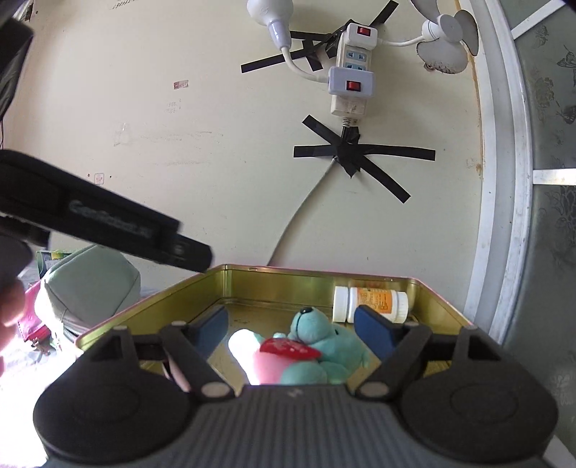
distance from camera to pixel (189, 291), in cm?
Approximately 32.1 centimeters.
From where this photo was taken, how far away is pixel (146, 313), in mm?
Approximately 218 millimeters.
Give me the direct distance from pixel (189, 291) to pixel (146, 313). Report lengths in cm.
Approximately 10.3 centimeters.
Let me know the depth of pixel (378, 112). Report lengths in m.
Approximately 0.400 meters.
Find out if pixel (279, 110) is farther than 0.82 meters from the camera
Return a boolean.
False
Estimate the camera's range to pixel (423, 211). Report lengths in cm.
Approximately 42.3 centimeters.
